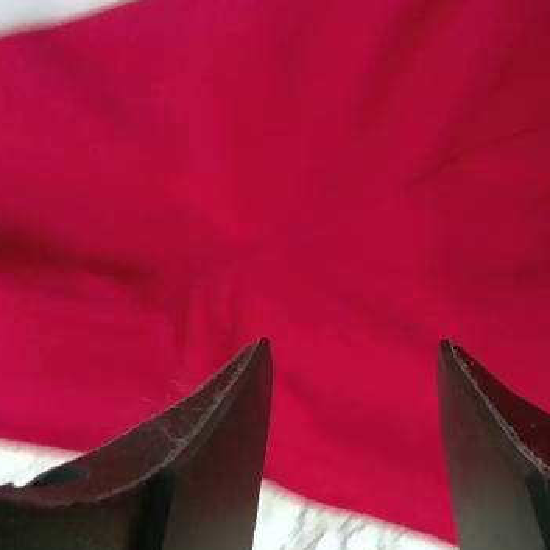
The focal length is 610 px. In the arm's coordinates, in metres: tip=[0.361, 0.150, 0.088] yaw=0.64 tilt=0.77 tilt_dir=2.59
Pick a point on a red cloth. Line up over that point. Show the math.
Red cloth: pixel (547, 136)
Going straight down, the gripper lands at: (421, 302)
Offset right in the image ≈ 0.041 m
Offset up in the image ≈ 0.057 m
Image right, in the arm's axes = (cos(yaw), sin(yaw)) = (cos(0.64), sin(0.64)) = (0.802, 0.597)
Image up, in the arm's axes = (-sin(yaw), cos(yaw)) = (-0.597, 0.802)
Move = offset right × image right + offset up × image up = 0.041 × (0.802, 0.597) + 0.057 × (-0.597, 0.802) = (-0.001, 0.070) m
Goal = tip + move = (0.361, 0.150) + (-0.001, 0.070) = (0.360, 0.220) m
Distance to move = √((-0.001)² + 0.070²) = 0.070 m
Lined up to begin with (within 0.02 m)? 0.070 ≥ 0.02, so no
